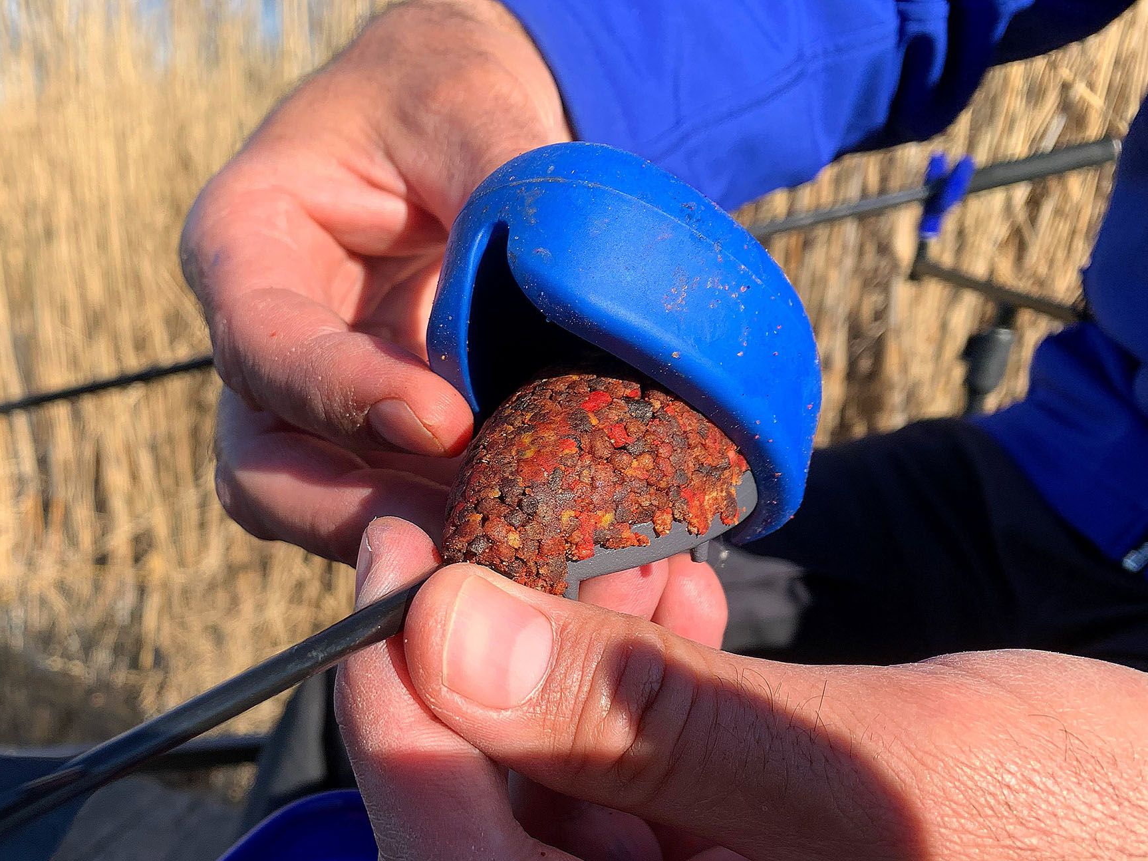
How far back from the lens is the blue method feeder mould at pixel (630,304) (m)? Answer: Roughly 0.166 m
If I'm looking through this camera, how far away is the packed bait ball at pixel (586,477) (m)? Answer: Roughly 0.172 m
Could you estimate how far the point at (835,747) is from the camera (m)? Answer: Roughly 0.160 m
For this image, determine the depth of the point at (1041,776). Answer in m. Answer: Roughly 0.161 m
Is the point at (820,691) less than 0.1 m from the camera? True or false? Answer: False
